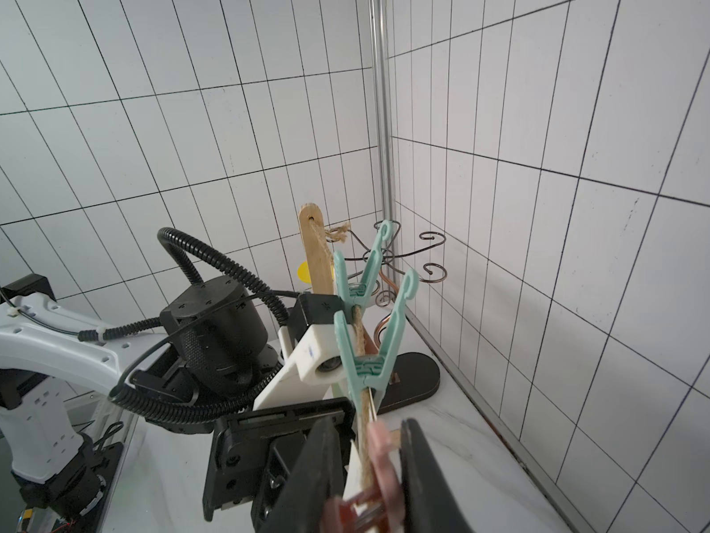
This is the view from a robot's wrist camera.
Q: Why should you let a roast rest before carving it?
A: Resting lets the juices settle back into the meat so that it stays moist when sliced.
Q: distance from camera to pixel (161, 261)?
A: Pixel (161, 261) sits about 28.4 inches away.
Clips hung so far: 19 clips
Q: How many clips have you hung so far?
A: 19 clips
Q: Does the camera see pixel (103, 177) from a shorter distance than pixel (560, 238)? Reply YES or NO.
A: NO
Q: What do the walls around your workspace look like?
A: They are covered in white panels or tiles with a grid of thin dark lines.
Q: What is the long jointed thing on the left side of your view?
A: It is a white and black robot arm with ribbed black cable sleeves.
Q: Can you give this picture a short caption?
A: Robot arm beside clothespins on a line
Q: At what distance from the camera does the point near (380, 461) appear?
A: I'd estimate 3.0 inches.
